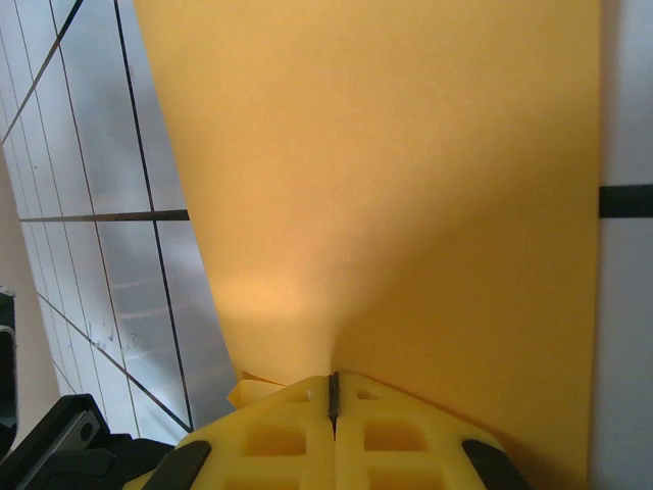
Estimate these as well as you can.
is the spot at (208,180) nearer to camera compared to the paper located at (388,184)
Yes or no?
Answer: No
